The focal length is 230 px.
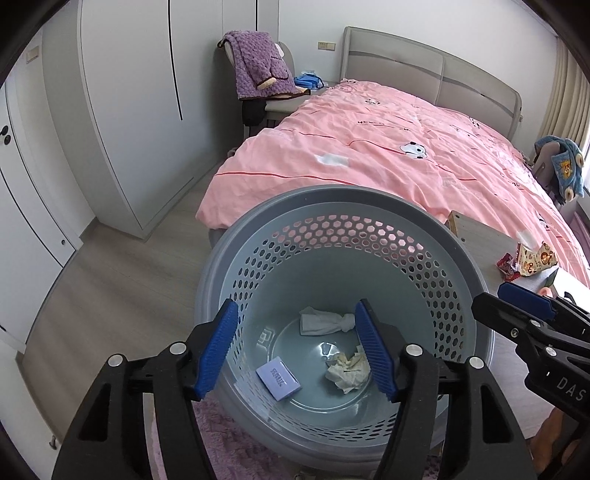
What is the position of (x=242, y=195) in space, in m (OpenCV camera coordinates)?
(-0.116, -0.122, 0.470)

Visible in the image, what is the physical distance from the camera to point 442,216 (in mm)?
413

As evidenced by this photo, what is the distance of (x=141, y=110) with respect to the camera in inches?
28.05

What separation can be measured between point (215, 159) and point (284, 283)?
146.8cm

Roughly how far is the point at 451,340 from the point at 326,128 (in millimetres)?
659

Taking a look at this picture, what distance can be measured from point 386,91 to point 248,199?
62.97 inches

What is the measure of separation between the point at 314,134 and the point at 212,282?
1.883 feet

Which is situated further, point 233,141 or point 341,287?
point 233,141

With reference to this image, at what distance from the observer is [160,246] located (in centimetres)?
102.3

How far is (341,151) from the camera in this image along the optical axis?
1.654 ft

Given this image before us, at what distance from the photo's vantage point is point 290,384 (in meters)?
0.210

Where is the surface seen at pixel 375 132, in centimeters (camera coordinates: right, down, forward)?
(25.9, -39.0, 63.7)

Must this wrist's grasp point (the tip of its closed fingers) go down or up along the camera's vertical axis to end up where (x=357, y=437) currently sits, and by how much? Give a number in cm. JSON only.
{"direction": "down", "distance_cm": 11.4}

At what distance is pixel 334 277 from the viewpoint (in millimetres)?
335

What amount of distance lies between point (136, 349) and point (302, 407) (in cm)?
77.7

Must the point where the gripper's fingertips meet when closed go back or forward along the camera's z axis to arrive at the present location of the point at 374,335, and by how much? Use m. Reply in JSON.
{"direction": "back", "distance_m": 0.044}

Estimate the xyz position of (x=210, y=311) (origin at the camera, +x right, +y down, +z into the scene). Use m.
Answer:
(-0.060, 0.041, 0.146)

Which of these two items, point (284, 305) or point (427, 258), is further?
point (284, 305)

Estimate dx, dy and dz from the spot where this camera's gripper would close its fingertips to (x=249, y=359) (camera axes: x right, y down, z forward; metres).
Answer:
(-0.049, 0.081, 0.091)

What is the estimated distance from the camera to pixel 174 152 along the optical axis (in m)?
1.053

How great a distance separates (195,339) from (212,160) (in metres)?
1.608

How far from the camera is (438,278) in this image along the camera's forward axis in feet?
0.733

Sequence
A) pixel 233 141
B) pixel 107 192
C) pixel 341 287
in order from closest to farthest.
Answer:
pixel 341 287 → pixel 107 192 → pixel 233 141

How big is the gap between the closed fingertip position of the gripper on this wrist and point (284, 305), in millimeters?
228

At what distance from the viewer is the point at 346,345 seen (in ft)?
1.237

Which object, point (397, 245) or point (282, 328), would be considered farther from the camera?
point (282, 328)

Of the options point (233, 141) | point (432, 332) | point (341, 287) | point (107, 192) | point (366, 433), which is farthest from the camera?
point (233, 141)
